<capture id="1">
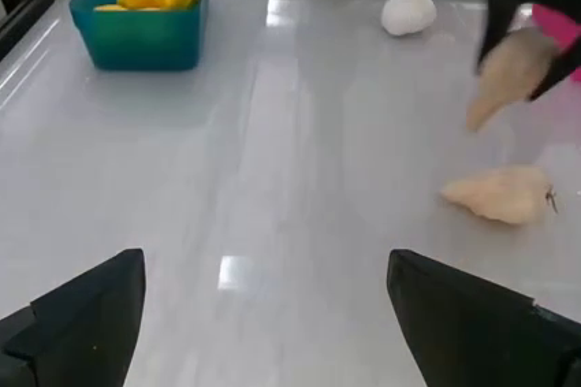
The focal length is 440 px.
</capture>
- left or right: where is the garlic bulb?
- right
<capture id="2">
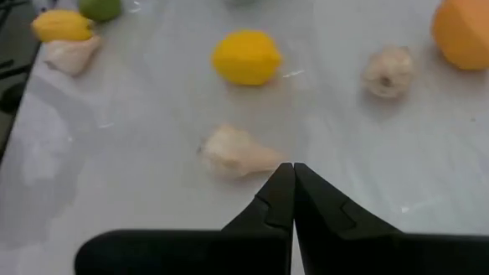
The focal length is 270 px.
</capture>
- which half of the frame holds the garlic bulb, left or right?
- left
